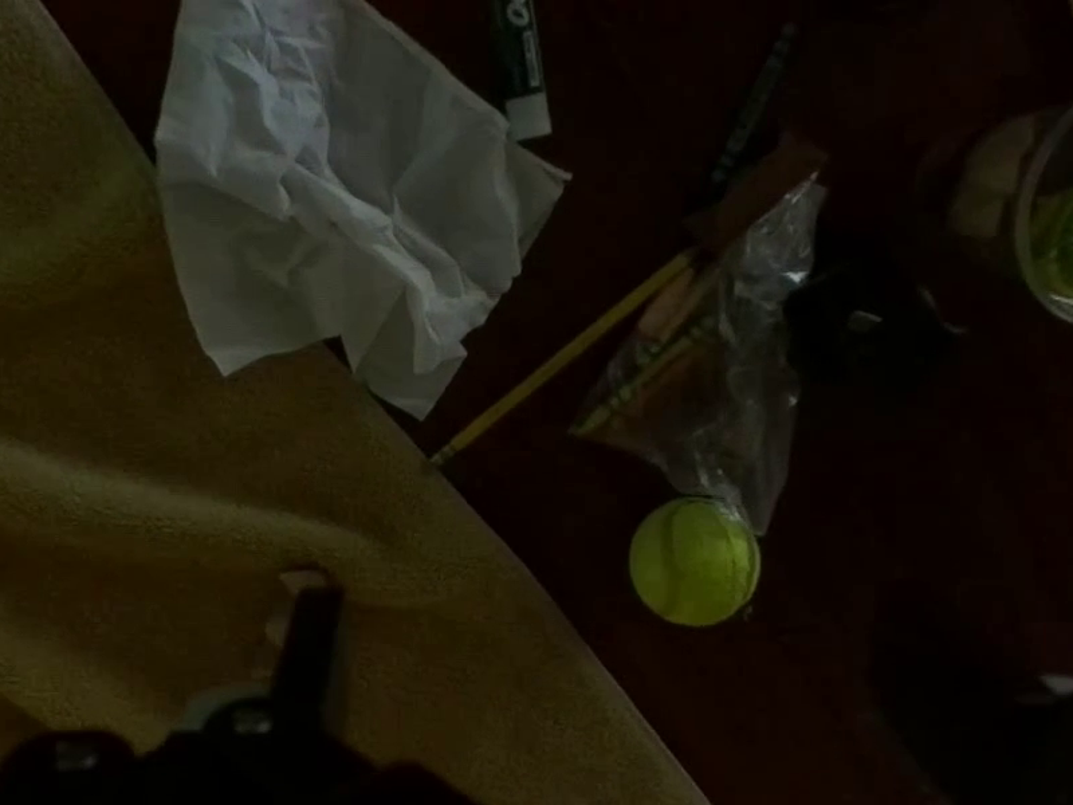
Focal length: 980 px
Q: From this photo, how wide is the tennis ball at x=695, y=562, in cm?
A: 6.2 cm.
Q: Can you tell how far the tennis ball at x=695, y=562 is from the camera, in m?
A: 0.465 m.
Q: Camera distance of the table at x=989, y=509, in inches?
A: 21.4 in.
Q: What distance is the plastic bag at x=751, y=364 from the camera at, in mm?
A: 431 mm.
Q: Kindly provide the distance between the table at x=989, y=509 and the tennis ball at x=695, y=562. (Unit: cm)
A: 20.1 cm.
